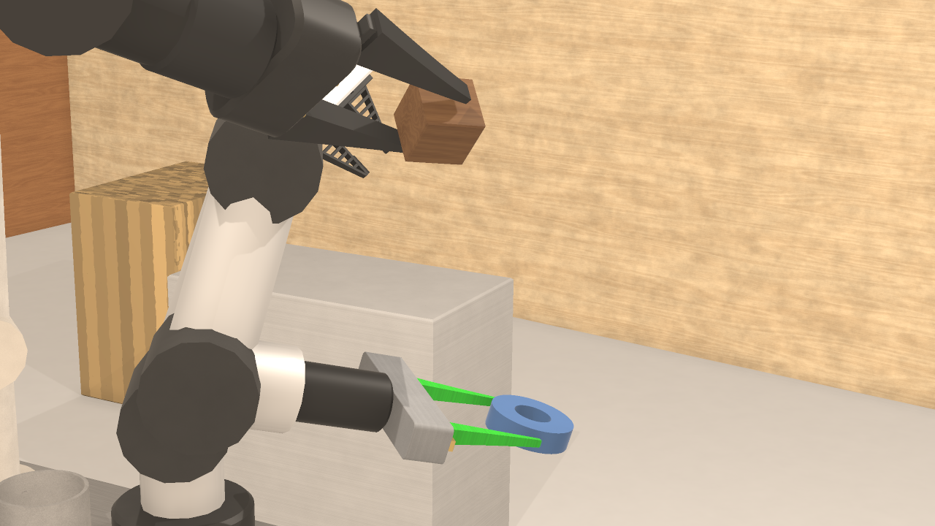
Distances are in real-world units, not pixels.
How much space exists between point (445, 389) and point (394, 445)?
0.352 feet

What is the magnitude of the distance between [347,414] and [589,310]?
3.300 metres

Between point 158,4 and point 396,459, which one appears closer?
point 158,4

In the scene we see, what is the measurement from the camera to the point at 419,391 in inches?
48.24

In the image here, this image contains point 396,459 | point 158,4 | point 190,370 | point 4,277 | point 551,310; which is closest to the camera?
point 158,4

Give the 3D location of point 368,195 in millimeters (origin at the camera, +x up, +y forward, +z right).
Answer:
(215, 4864, -315)

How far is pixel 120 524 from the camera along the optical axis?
122.7 centimetres

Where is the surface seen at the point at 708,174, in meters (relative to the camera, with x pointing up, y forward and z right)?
(0.240, 4.137, 0.651)

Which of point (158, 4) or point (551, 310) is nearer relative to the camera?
point (158, 4)

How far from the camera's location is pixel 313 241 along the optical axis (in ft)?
16.560

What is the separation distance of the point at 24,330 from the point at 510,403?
3.431 meters

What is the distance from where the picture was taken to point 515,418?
1.251 meters

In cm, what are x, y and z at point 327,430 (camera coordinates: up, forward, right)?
(-31.7, 289.6, -26.5)

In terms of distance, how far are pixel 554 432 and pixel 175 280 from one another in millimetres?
1860

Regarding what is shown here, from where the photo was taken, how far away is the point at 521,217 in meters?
4.532

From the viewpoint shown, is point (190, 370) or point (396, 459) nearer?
point (190, 370)

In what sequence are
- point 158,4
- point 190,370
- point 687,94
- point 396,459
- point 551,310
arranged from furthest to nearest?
point 551,310 > point 687,94 > point 396,459 > point 190,370 > point 158,4

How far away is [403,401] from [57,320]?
3.550 metres

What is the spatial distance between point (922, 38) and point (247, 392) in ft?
9.720

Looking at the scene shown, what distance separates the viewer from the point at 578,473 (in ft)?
11.389

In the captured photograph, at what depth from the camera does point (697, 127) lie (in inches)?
162.45

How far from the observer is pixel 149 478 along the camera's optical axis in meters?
1.229

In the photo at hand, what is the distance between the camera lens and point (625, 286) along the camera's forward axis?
436.7 centimetres
